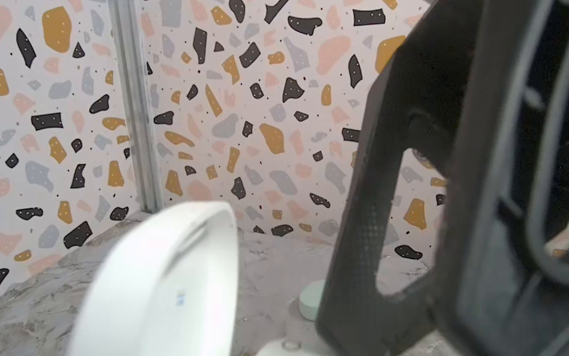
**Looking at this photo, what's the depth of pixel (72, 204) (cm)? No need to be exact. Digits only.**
73

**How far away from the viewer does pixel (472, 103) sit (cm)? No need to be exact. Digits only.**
6

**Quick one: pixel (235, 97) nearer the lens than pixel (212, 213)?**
No.

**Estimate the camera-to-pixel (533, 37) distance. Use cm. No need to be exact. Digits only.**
5

